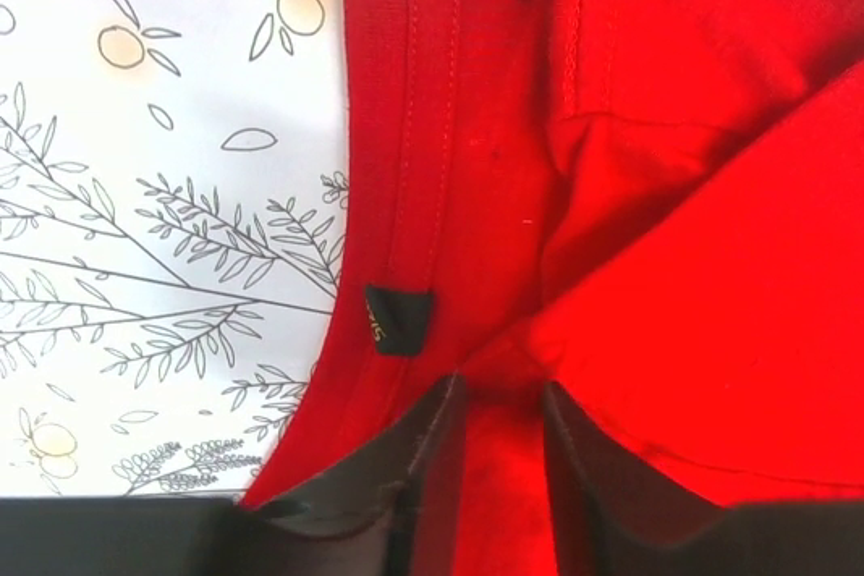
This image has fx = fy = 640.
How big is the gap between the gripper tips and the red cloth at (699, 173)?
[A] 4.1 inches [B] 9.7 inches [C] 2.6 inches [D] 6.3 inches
C
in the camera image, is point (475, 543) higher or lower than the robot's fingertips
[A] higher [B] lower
B
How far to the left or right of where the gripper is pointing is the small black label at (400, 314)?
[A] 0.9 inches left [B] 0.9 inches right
A
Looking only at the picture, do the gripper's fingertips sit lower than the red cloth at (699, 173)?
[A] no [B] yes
B
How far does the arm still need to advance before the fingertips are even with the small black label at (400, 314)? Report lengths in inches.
0.5 inches
